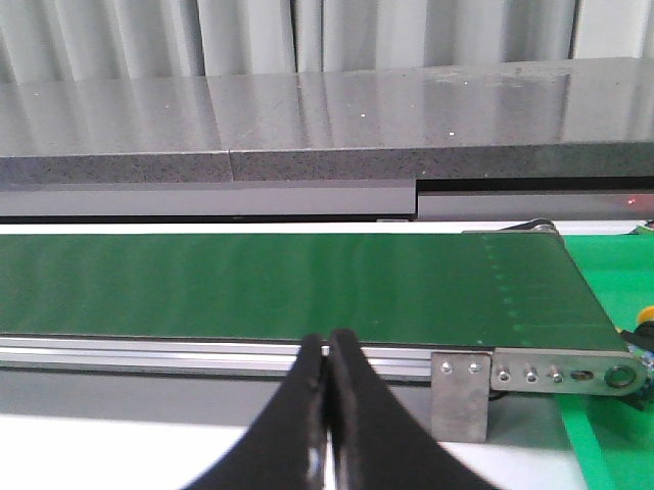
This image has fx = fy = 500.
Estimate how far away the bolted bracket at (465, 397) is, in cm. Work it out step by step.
Real size ~ 3.4 cm
Endpoints: (430, 397), (487, 398)
Apparent size = sqrt((487 - 430)**2 + (398 - 397)**2) = 57 px
Depth = focal length * real size / apparent size = 500 * 3.4 / 57 = 29.8 cm
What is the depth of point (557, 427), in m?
0.326
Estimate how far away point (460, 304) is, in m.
0.334
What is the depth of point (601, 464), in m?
0.260
